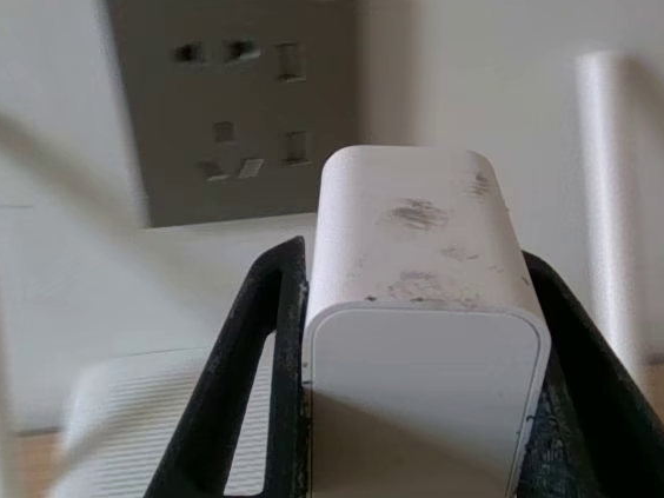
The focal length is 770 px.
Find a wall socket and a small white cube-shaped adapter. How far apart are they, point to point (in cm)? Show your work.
Wall socket: pixel (237, 51), depth ≈ 26.9 cm
Small white cube-shaped adapter: pixel (425, 333), depth ≈ 9.1 cm
Difference in the image plane ≈ 10.3 cm
Depth difference = 26.9 - 9.1 = 17.8 cm
Straight-line distance = sqrt(difference in the image plane^2 + depth difference^2) = sqrt(10.3^2 + 17.8^2) = 20.6 cm
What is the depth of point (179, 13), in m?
0.257
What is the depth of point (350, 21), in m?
0.266
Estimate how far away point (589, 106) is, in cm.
29.0
